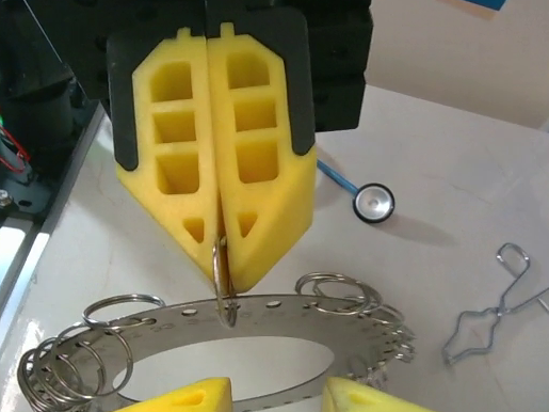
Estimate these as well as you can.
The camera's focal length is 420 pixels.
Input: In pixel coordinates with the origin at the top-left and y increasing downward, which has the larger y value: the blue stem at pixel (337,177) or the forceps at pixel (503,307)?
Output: the forceps
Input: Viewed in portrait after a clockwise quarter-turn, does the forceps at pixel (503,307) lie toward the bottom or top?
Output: bottom
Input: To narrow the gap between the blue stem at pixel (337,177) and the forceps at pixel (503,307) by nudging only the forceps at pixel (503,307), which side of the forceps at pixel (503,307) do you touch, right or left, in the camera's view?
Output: right
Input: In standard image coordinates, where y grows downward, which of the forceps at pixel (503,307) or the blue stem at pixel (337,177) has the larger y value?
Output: the forceps
